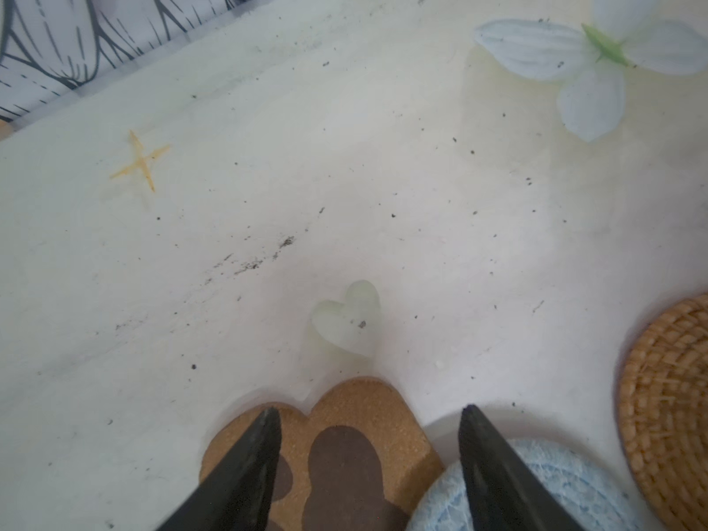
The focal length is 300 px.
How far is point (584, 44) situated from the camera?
0.484ft

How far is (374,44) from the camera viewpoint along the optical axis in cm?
16.1

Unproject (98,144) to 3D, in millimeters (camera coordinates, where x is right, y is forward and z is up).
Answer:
(-140, 170, 63)

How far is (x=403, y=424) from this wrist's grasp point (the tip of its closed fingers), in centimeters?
4.0

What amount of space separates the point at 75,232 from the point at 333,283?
0.455 ft

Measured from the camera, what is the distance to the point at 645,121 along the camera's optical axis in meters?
0.139

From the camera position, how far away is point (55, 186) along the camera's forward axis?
0.555 feet

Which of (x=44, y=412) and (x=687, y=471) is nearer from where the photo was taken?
(x=687, y=471)

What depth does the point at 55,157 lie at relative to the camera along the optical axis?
0.564ft

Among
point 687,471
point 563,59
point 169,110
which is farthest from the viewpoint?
point 169,110

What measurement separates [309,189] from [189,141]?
0.071 metres

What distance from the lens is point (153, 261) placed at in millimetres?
157

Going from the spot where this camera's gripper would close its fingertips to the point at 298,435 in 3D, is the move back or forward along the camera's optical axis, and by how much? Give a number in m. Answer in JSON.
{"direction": "forward", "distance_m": 0.037}

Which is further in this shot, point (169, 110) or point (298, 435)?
point (169, 110)

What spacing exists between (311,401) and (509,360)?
0.092 m

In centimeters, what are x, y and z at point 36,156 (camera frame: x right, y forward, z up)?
(-17.4, 17.3, 5.6)

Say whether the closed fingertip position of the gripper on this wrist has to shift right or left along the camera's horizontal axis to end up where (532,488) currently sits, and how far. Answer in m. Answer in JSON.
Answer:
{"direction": "right", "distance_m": 0.033}

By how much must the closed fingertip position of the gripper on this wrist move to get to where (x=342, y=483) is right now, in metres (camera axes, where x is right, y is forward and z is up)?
(-0.009, 0.033, -0.038)

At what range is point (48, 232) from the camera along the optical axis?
0.166 metres

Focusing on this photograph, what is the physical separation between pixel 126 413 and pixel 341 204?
0.137 metres

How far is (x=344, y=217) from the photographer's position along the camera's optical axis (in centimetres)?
15.0

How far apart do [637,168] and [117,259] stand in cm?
26.3

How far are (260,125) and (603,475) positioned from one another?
0.217m

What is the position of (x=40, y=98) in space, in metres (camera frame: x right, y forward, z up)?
(-0.193, 0.193, 0.097)

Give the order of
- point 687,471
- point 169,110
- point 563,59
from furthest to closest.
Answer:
point 169,110 → point 563,59 → point 687,471

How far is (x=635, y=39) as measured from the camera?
0.145m
